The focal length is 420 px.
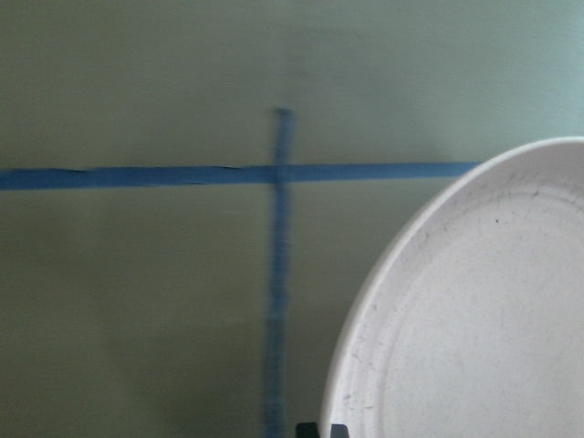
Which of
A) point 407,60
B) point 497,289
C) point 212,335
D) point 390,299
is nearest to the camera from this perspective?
point 390,299

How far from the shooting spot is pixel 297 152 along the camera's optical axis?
0.240 meters

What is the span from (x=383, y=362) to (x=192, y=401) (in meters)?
0.109

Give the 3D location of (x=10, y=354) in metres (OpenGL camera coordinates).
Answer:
(-0.129, -0.061, -0.193)

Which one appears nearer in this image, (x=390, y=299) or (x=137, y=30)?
(x=390, y=299)

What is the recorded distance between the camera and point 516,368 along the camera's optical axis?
203 millimetres

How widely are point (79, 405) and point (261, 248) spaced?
0.385ft

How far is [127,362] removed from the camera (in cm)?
21.3

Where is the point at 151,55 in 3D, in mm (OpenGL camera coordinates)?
(-69, 82, -210)

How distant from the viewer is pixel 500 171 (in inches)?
7.37

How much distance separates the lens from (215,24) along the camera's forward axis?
219 millimetres

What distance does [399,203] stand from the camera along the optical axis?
266 millimetres

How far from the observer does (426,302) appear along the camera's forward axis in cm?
18.9

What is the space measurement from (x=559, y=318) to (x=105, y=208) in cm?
23.1

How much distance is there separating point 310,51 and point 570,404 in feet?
0.749

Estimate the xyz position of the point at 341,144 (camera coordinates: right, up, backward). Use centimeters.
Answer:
(2.9, 4.5, -24.9)

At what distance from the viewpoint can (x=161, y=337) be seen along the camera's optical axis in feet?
0.717

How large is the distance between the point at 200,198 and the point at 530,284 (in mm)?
170

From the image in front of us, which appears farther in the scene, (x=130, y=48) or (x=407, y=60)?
(x=407, y=60)

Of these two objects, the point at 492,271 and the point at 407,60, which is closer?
the point at 492,271

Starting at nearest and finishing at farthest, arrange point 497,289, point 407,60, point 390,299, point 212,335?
point 390,299 → point 497,289 → point 212,335 → point 407,60

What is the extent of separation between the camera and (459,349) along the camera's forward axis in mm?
194

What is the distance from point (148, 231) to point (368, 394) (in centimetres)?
12.8
